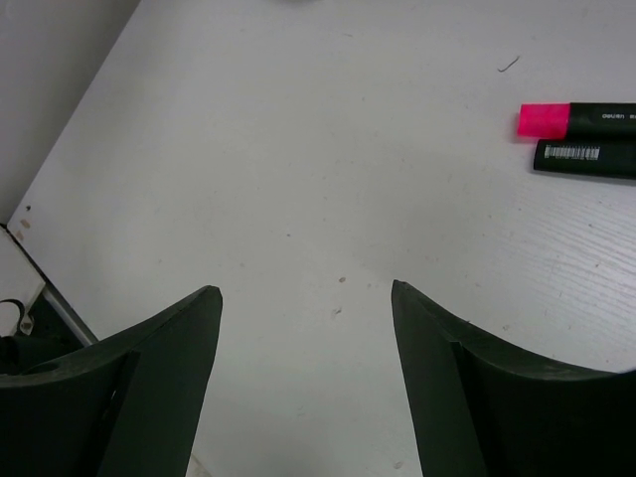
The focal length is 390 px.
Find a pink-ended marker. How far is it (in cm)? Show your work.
Pixel: (574, 119)
Opposite edges: (576, 103), (576, 137)
Size in the image = 137 − 103 = 34 px
Actual size ≈ 2.4 cm
Depth = focal length × actual size / size in the image = 390 × 2.4 / 34 = 27.5 cm
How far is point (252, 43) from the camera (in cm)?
45.6
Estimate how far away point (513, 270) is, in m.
0.276
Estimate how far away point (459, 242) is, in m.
0.297
